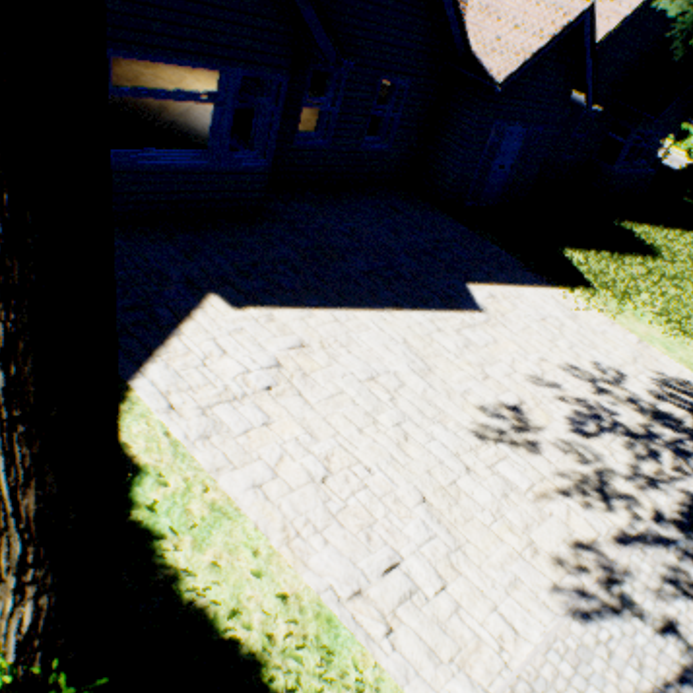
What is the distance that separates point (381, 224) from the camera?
14006 mm

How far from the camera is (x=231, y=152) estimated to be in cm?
1238

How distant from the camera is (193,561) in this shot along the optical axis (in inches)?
223

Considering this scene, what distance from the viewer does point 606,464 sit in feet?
28.1

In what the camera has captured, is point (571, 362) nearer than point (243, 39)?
No

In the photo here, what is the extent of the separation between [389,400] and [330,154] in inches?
307

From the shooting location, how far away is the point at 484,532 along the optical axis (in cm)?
684

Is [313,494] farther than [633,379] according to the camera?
No

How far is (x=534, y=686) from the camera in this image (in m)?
5.34

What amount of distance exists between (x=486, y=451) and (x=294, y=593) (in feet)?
11.6

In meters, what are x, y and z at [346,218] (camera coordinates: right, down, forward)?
(0.07, -2.69, 13.69)

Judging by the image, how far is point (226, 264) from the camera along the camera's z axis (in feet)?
34.4

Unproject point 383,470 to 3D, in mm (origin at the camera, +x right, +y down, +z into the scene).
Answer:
(460, 1501, 7304)

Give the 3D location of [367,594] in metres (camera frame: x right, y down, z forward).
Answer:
(0.22, 2.39, 5.79)

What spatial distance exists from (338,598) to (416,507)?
160 cm

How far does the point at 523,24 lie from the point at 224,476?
13.3 meters

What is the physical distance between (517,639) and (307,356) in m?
4.71

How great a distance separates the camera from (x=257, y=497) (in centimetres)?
649

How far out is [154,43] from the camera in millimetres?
9457

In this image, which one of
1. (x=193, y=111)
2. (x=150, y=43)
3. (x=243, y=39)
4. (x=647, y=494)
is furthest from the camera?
(x=193, y=111)

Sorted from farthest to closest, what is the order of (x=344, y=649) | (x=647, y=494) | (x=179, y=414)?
(x=647, y=494) > (x=179, y=414) > (x=344, y=649)

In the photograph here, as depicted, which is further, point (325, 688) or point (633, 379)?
point (633, 379)

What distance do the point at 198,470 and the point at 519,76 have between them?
13178 mm
